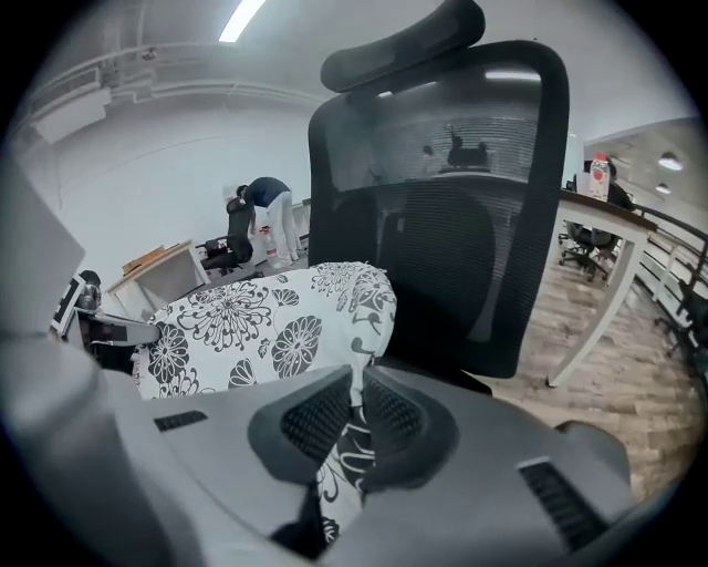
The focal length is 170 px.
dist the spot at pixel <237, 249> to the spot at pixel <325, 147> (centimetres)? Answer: They're about 163.9 centimetres apart.
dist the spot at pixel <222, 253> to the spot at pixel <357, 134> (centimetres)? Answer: They're about 188.0 centimetres apart.
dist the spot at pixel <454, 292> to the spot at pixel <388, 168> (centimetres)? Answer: They're about 21.8 centimetres apart.
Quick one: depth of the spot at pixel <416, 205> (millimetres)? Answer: Estimated at 225 millimetres.
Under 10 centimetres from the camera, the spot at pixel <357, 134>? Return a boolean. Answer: False
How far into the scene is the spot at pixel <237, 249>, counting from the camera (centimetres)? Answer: Looks like 147.5 centimetres.
